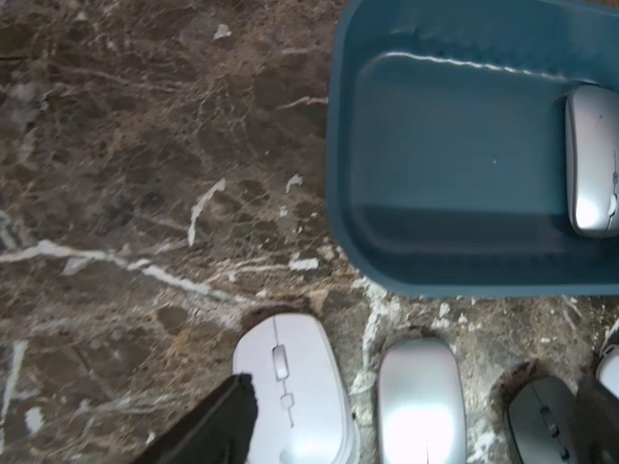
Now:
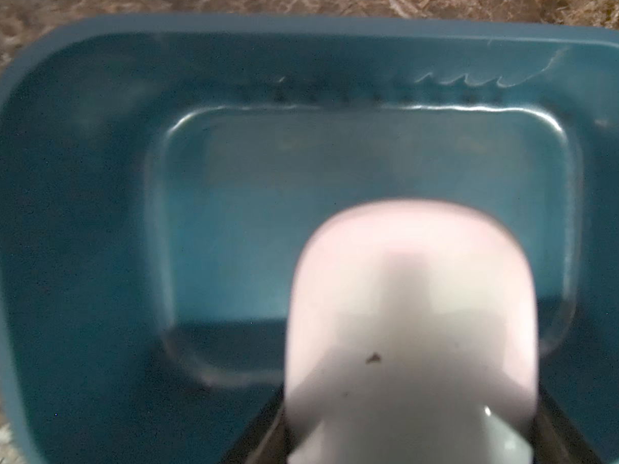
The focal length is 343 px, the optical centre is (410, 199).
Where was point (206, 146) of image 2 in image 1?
[390, 79]
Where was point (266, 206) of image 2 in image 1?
[425, 124]
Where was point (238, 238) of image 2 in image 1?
[405, 143]
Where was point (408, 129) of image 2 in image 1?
[514, 86]
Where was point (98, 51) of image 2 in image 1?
out of view
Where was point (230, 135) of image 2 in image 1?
[405, 74]
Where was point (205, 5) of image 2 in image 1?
out of view
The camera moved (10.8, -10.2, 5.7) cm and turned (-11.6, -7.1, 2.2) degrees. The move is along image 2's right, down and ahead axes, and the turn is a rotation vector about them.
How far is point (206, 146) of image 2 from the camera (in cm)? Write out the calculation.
In image 1: (390, 79)
Lens distortion: small, but non-square pixels can throw off triangulation
Estimated depth ≈ 16.3 cm
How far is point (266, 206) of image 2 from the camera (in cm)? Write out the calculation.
In image 1: (425, 124)
Lens distortion: small
Without the rotation = (425, 124) rotated by (11.6, 7.1, -2.2) degrees = (466, 44)
Disparity in x = 466 - 266 = 200 px
Pixels from centre = 466 - 410 = 56 px
Depth = (focal length × move right - pixels from centre × move ahead) / disparity = (343 × 10.8 - 56 × 5.7) / 200 = (3704.4 - 319.2) / 200 = 3385.2 / 200 = 16.9 cm
